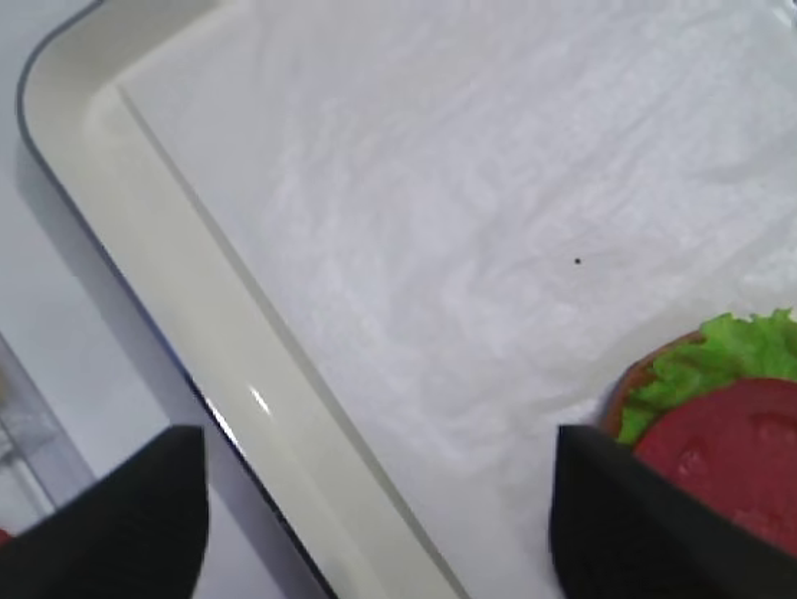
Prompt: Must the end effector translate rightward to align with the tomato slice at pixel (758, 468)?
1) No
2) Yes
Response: 2

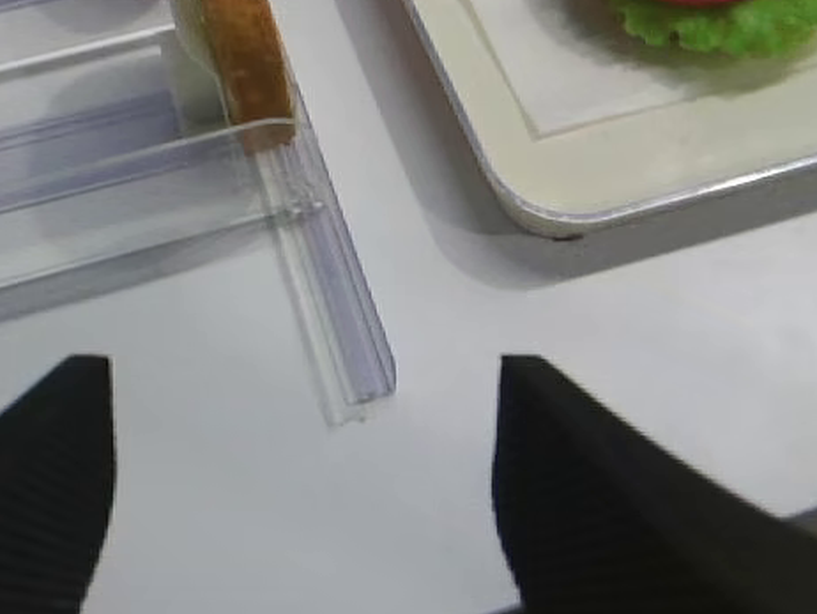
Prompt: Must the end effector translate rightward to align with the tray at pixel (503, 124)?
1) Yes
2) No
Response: 1

